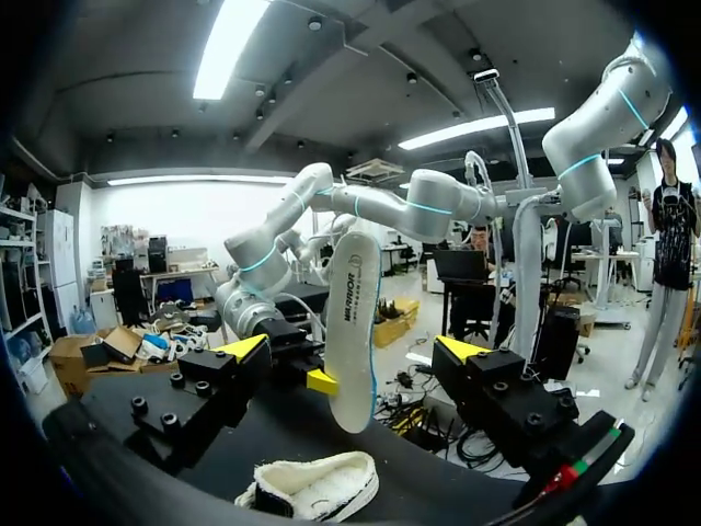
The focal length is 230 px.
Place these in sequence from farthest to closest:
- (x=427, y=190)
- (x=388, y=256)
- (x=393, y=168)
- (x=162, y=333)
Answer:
(x=388, y=256) → (x=393, y=168) → (x=162, y=333) → (x=427, y=190)

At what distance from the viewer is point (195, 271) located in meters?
3.49

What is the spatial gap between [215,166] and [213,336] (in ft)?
10.47

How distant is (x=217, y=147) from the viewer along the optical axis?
359.8 cm

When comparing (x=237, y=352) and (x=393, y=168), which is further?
(x=393, y=168)

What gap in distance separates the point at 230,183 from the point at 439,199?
4.78 metres

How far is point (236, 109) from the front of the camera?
9.297ft

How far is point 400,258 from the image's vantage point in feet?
22.22

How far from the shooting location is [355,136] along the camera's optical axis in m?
4.56

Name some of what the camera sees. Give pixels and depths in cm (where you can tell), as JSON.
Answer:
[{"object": "insole", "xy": [353, 330], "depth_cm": 23.0}, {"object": "shoe", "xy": [312, 487]}]

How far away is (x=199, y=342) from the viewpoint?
1025 millimetres

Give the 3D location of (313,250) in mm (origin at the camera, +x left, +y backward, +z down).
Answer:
(252, -1488, -43)

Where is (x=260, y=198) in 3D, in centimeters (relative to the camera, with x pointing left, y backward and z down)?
(200.8, -463.9, -126.1)

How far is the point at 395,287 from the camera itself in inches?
193.13

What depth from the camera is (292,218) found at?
1.734ft

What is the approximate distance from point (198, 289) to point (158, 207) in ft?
6.05

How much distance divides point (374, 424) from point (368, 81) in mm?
3738

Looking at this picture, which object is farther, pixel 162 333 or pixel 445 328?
pixel 445 328
